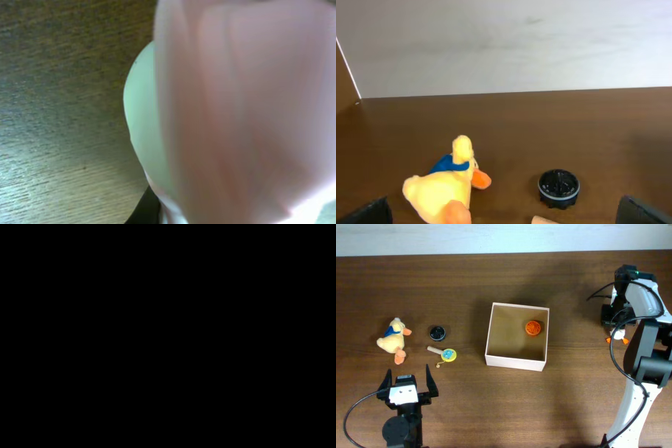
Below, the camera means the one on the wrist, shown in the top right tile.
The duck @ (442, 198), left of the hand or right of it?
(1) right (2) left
2
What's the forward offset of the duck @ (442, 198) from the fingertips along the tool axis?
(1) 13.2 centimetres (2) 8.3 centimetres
1
